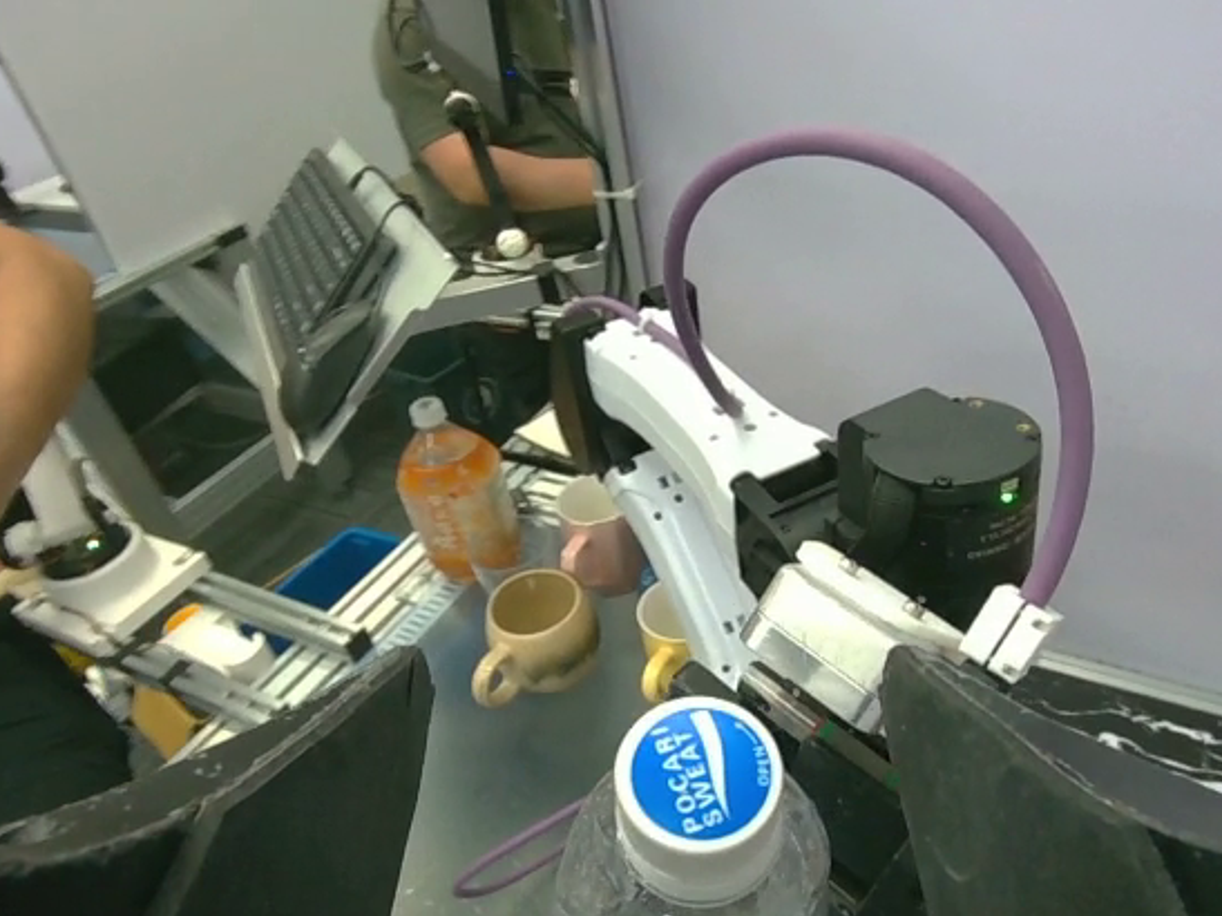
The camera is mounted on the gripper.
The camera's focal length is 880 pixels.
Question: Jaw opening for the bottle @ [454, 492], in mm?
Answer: 103 millimetres

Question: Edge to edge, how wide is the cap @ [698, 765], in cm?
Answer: Around 2.7 centimetres, I'd say.

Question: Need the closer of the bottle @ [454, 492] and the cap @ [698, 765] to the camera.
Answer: Looks like the cap.

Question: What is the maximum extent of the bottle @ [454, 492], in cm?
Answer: 17.9 centimetres or so.

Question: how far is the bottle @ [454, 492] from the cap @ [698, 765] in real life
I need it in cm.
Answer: 74.6 centimetres

